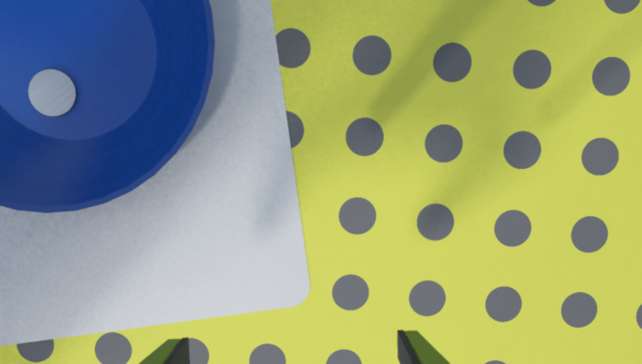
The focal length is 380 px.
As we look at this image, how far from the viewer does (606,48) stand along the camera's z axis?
8.03 inches

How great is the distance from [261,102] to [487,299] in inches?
6.53

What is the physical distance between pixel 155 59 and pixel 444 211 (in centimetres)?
17.3

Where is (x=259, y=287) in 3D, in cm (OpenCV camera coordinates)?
(-3.4, 5.9, 21.1)

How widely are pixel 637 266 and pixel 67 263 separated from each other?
0.317m

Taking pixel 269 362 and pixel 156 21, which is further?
pixel 269 362

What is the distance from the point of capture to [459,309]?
0.214 meters

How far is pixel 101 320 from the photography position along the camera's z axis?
0.211m

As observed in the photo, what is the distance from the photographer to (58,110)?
0.644 feet

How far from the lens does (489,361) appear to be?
0.710 ft

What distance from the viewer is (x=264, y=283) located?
0.211 m

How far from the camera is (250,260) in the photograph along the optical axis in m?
0.210

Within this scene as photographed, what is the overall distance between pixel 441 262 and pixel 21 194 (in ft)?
0.713

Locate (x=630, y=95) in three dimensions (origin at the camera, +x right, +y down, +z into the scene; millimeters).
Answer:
(168, -47, 206)

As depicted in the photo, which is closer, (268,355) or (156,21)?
(156,21)

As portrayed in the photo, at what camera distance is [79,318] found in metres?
0.211

